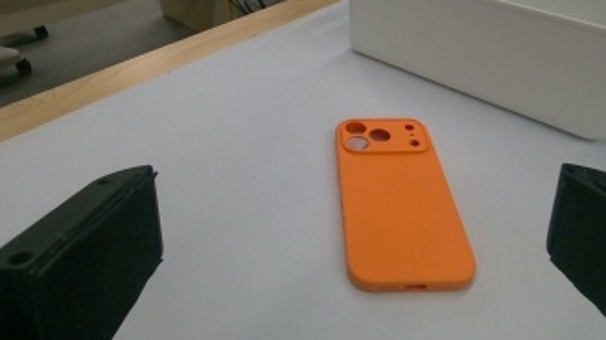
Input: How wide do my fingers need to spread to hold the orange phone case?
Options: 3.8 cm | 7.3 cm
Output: 7.3 cm
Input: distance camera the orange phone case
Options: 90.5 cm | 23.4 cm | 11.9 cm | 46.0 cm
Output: 23.4 cm
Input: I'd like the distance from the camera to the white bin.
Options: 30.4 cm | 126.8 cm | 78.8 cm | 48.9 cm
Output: 30.4 cm
